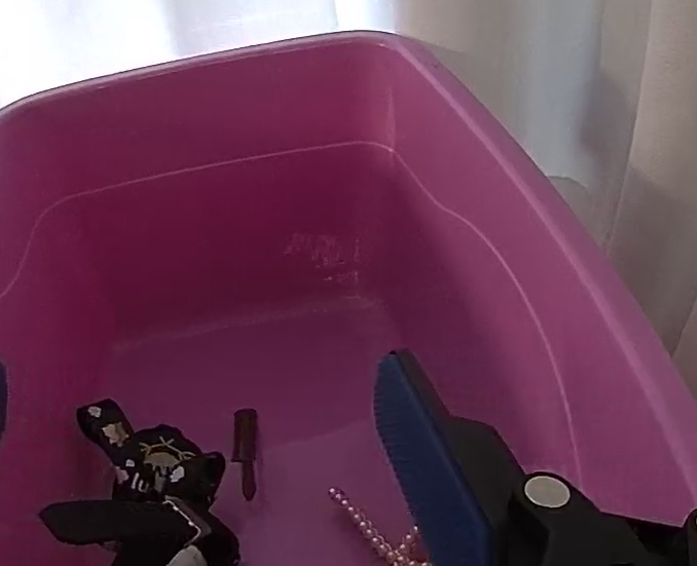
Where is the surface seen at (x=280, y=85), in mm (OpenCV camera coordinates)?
(-35, -107, 331)

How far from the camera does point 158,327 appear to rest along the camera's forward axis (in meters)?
0.417

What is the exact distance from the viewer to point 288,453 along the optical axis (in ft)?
1.175

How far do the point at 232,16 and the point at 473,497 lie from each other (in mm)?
320

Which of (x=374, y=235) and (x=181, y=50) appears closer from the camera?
(x=181, y=50)

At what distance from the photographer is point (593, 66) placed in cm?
33.6

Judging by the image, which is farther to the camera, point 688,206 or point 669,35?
point 688,206

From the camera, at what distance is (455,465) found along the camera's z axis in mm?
90

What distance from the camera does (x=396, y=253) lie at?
0.385 m

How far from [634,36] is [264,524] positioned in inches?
12.66

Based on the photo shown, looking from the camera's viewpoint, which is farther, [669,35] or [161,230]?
[161,230]

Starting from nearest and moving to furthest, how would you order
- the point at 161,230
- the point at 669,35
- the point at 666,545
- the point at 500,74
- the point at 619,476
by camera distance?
the point at 666,545 → the point at 619,476 → the point at 669,35 → the point at 500,74 → the point at 161,230

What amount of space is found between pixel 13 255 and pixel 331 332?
0.682 feet

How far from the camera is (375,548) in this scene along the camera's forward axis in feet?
1.019

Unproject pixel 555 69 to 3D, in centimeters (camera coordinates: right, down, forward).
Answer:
(12.3, -11.6, 33.5)

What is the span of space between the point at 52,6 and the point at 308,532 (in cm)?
34.1

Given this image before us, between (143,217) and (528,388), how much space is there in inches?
9.48

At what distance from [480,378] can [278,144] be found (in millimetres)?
170

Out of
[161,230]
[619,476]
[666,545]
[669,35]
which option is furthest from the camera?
[161,230]

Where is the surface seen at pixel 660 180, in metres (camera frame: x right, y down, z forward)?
(0.138, -0.039, 0.250)

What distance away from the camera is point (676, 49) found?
210mm

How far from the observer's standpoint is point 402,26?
0.325 meters

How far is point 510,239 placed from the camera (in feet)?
0.829
